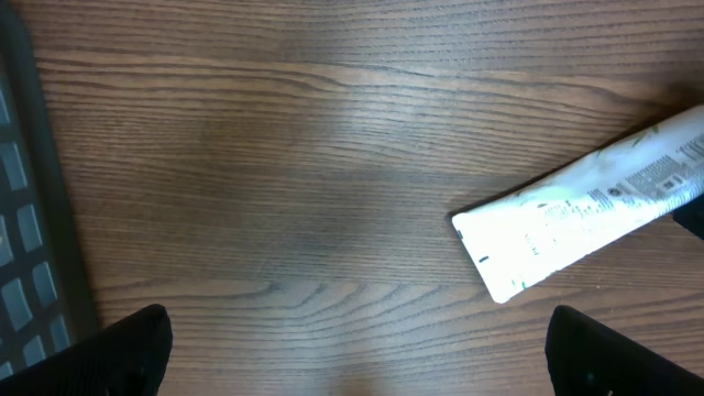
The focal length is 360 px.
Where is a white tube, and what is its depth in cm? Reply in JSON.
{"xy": [529, 232], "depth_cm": 26.9}
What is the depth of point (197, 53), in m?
0.237
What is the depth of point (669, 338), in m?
0.307
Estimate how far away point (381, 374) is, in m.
0.303
